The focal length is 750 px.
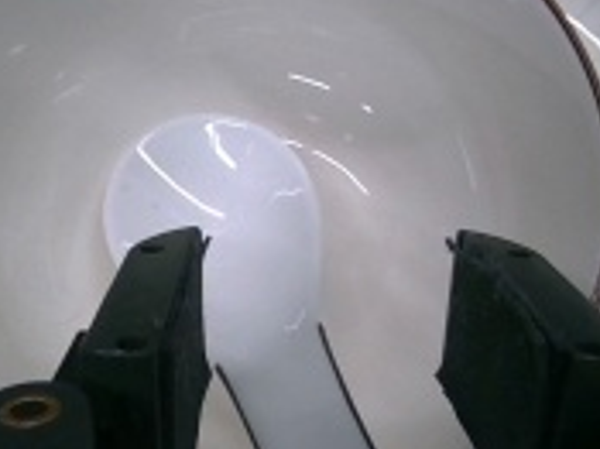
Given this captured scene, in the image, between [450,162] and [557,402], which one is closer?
[557,402]

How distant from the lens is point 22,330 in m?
0.177

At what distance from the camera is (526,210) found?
0.595ft

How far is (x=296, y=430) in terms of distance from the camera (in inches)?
4.46

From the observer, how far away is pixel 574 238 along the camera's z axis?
0.554ft

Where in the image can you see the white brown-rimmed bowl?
[53,59]

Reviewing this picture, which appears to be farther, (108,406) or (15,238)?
(15,238)

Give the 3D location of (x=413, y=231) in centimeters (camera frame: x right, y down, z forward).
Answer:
(3.0, 0.2, 20.2)

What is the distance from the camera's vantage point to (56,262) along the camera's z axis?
7.53 inches

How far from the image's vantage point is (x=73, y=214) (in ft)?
0.645

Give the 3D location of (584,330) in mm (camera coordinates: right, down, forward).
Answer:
(30, 11, 80)

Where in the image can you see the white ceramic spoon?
(265, 299)

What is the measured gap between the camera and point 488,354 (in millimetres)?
93

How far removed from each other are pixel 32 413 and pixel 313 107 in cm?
14.9

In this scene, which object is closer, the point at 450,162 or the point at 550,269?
the point at 550,269

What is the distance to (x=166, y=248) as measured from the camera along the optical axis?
4.11 inches

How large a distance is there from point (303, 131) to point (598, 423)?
144 mm

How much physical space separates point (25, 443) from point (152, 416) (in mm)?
15

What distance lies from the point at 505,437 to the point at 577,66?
10.6 centimetres
